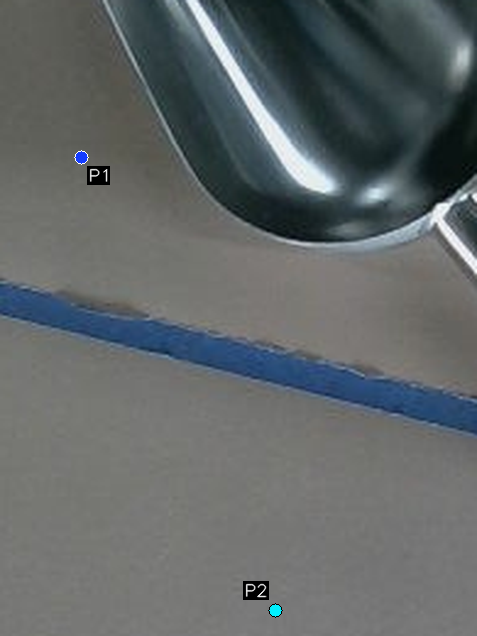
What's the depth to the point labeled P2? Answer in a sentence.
The z-distance from the camera to the point labeled P2 is 32.9 cm.
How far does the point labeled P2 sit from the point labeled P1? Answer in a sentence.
From the point labeled P1 to the point labeled P2 it is 14.7 cm.
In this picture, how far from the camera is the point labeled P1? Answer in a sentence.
By my estimate, the point labeled P1 is 34.6 cm from the camera.
